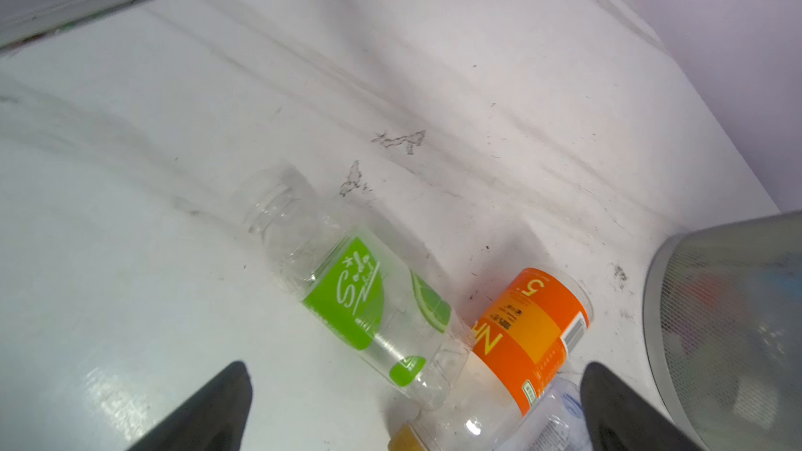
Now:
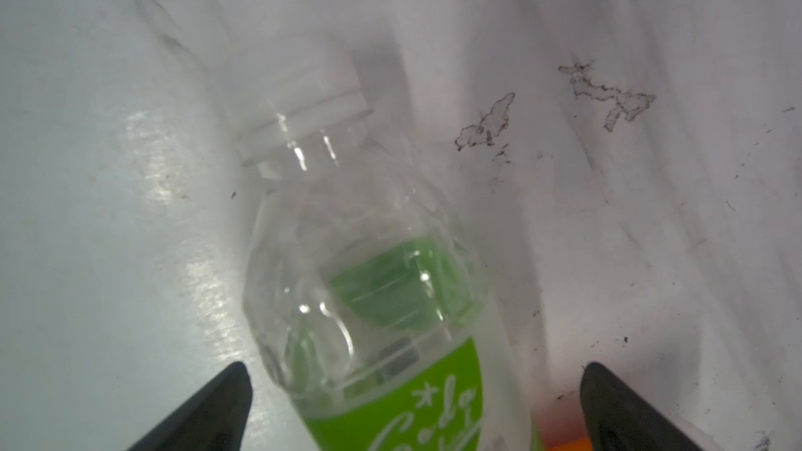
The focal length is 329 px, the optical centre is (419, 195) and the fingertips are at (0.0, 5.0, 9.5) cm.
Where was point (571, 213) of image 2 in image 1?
[416, 198]
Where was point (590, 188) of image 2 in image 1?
[418, 182]
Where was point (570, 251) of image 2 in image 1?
[427, 216]
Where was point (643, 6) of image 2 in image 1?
[395, 100]
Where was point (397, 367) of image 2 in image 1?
[333, 256]
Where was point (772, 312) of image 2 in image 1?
[560, 195]
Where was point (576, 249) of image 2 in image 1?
[429, 213]
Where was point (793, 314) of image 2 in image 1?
[574, 190]
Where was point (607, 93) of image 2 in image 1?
[400, 140]
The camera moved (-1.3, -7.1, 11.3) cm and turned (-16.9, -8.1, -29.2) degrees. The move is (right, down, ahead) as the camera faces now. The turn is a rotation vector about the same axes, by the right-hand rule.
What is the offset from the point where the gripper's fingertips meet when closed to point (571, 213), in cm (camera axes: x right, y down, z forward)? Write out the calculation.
Same point in image 1: (416, 198)
Lens distortion: small
With the camera's turn undone = (416, 198) rotated by (16.9, 8.1, 29.2) degrees = (486, 112)
Shift in y = 112 - 213 = -101 px
Pixels from centre = 112 - 195 = -83 px
Depth = (focal length × move down - pixels from centre × move ahead) / shift = (329 × (-7.1) - (-83) × 11.3) / (-101) = (-2335.9 - (-937.9)) / (-101) = -1398 / (-101) = 13.8 cm
Right of the camera = (x - centre x) × depth / focal length = (571 - 419) × 13.8 / 329 = 6.4 cm
Down from the camera = (y - centre y) × depth / focal length = (213 - 195) × 13.8 / 329 = 0.8 cm
Offset = (right, down, depth) - fingertips = (6.4, 0.8, 13.8) - (0.0, 5.0, 9.5) = (6.4, -4.2, 4.3) cm
Between the fingers? no
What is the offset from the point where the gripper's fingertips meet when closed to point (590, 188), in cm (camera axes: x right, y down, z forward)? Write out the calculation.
Same point in image 1: (418, 182)
Lens distortion: small
With the camera's turn undone = (418, 182) rotated by (16.9, 8.1, 29.2) degrees = (497, 98)
Shift in x = 497 - 590 = -93 px
Pixels from centre = 497 - 419 = 78 px
Depth = (focal length × move right - pixels from centre × move ahead) / shift = (329 × (-1.3) - 78 × 11.3) / (-93) = (-427.7 - 881.4) / (-93) = -1309.1 / (-93) = 14.1 cm
Right of the camera = (x - centre x) × depth / focal length = (590 - 419) × 14.1 / 329 = 7.3 cm
Down from the camera = (y - centre y) × depth / focal length = (188 - 195) × 14.1 / 329 = -0.3 cm
Offset = (right, down, depth) - fingertips = (7.3, -0.3, 14.1) - (0.0, 5.0, 9.5) = (7.3, -5.3, 4.6) cm
Between the fingers? no
